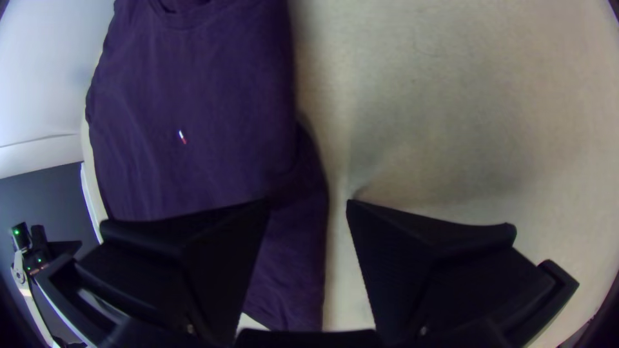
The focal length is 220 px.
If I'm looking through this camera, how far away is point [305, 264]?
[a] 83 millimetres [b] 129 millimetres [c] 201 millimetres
b
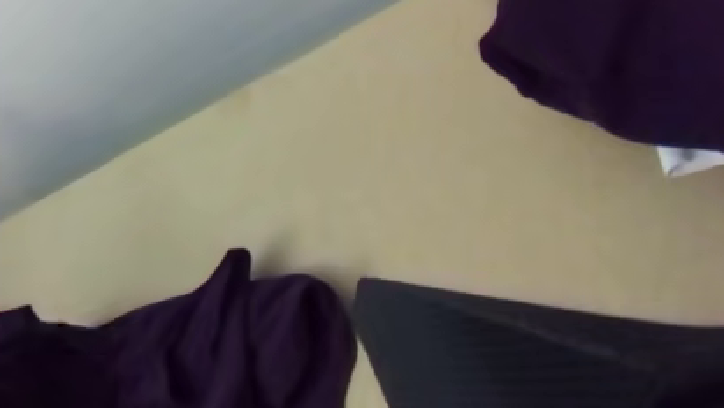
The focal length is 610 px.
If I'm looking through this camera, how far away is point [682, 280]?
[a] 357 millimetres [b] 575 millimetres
a
